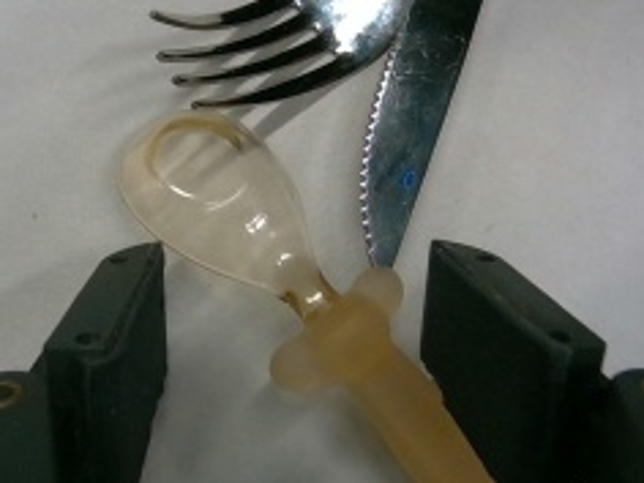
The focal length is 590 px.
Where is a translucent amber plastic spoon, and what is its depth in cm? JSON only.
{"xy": [219, 211], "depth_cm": 11.6}
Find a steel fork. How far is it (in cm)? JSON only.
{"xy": [293, 34], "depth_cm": 12.5}
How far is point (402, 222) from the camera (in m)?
0.114
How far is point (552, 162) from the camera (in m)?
0.127
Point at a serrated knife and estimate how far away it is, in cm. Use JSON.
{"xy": [424, 69], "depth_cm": 12.1}
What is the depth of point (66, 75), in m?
0.119
